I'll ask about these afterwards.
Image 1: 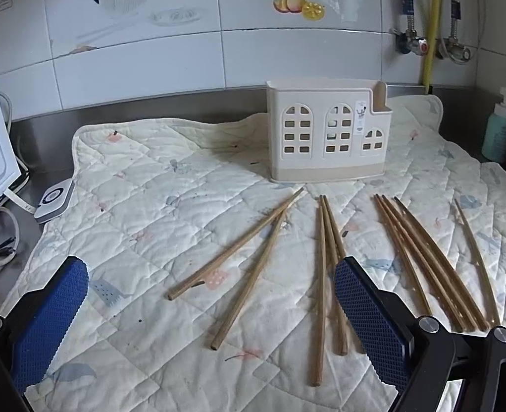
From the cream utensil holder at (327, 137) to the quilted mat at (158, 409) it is 38.6 centimetres.
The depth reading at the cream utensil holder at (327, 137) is 42.4 centimetres.
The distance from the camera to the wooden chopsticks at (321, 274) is 30.1 centimetres.
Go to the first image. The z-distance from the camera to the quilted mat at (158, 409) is 18.3 centimetres.
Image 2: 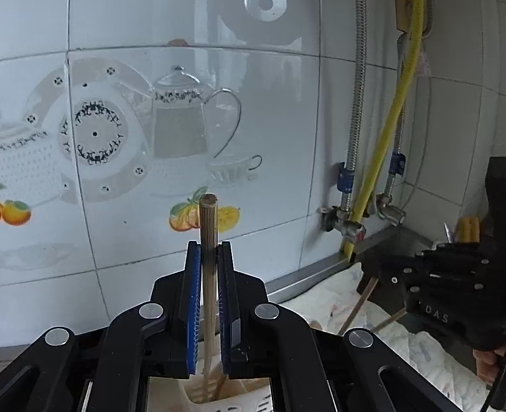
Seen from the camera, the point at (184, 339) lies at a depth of 7.1 centimetres.
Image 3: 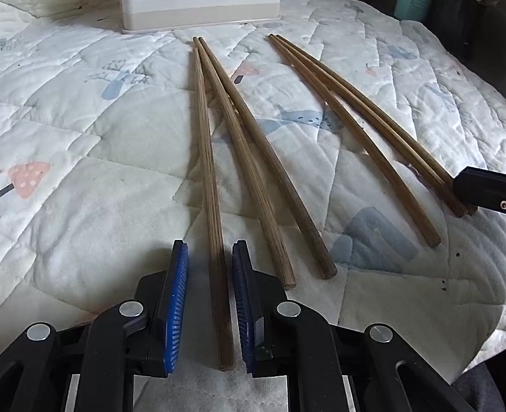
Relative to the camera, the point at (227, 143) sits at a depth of 17.2 centimetres.
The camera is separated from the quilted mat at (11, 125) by 15.7 centimetres.
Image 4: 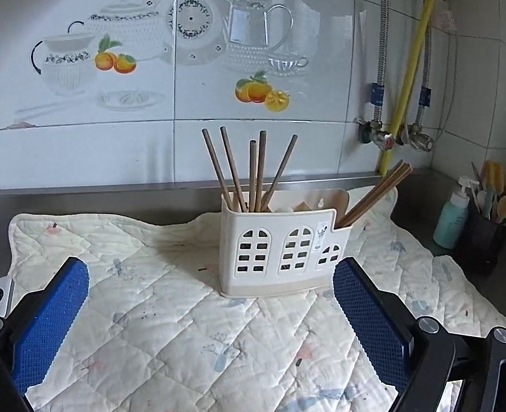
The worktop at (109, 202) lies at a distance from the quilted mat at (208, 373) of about 31.2 centimetres.
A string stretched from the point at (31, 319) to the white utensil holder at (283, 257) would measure 37.2 centimetres.
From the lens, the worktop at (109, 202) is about 46.2 centimetres away.
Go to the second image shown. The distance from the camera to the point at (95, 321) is 35.8 centimetres.
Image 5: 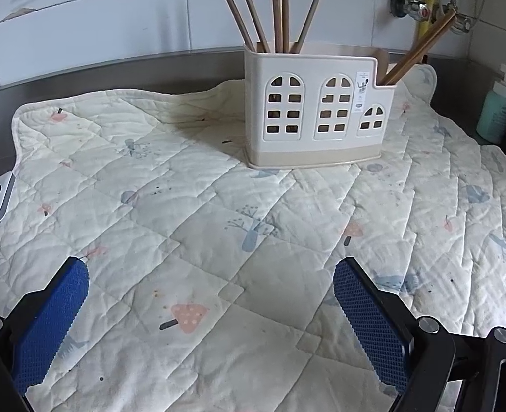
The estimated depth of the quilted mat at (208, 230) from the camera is 29.4 centimetres.
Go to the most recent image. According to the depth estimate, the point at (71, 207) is 30.5 centimetres from the camera.
